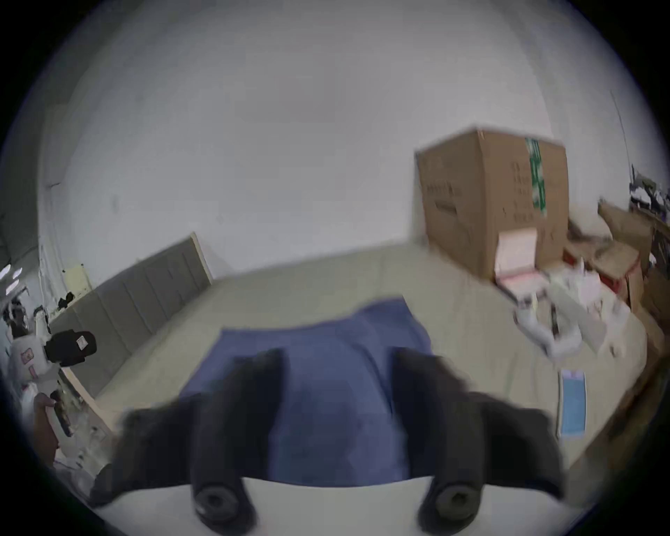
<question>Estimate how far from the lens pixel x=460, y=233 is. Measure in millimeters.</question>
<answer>It's 679 mm away.</answer>
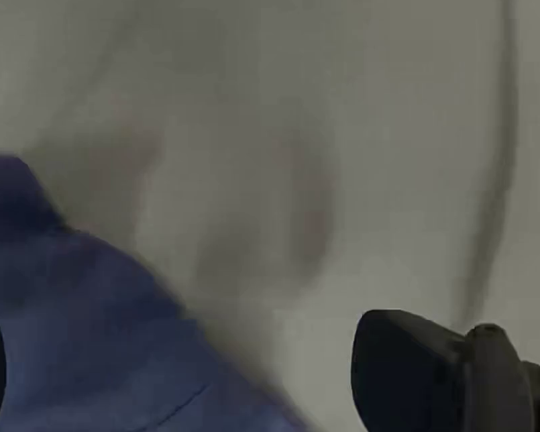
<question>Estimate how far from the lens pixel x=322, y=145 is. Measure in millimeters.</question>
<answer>It's 152 mm away.</answer>
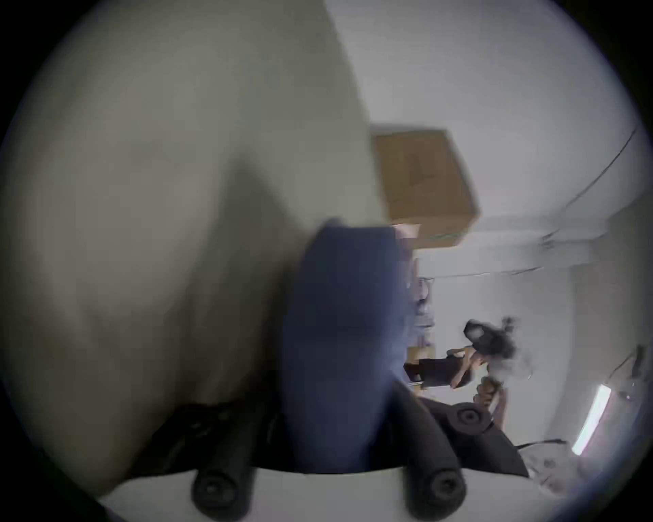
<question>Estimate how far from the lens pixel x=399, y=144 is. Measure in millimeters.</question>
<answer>It's 993 mm away.</answer>
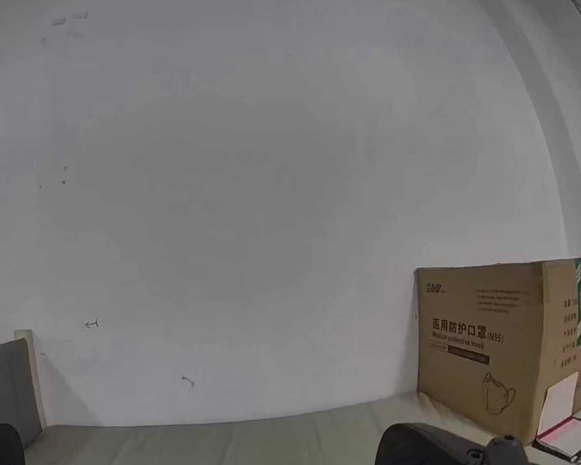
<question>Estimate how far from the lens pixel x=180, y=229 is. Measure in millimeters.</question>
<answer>It's 1047 mm away.</answer>
